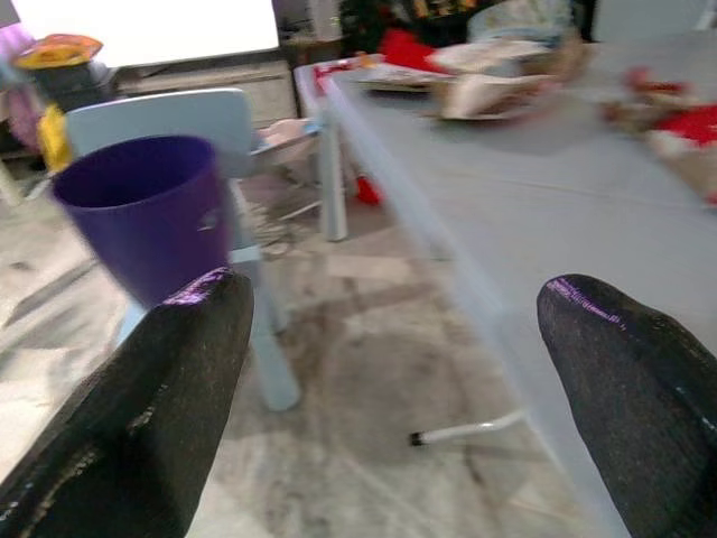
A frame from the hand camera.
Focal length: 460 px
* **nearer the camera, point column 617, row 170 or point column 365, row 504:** Point column 617, row 170.
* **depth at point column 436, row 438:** 36.6 inches.
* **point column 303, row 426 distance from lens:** 40.0 inches.
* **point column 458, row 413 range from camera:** 39.9 inches.
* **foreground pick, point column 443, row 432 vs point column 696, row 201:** Point column 696, row 201.
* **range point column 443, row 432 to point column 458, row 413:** 3.9 inches.
